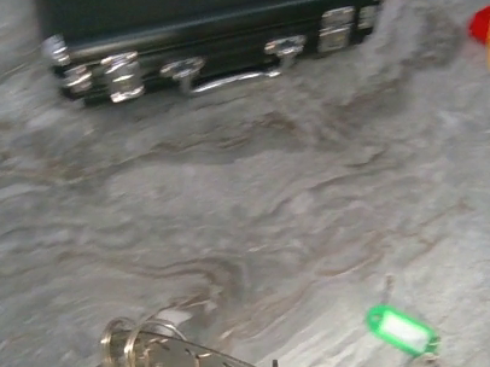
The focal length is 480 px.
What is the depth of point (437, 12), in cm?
52.0
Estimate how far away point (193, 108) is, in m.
0.417
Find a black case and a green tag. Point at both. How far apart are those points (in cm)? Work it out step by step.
Black case: pixel (140, 16), depth ≈ 37.6 cm
Green tag: pixel (390, 325), depth ≈ 31.3 cm
Gap in the image plane ≈ 29.7 cm
Depth gap = 37.6 - 31.3 = 6.3 cm
Total distance = √(gap in the image plane² + depth gap²) = √(29.7² + 6.3²) = 30.4 cm
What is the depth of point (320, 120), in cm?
41.7
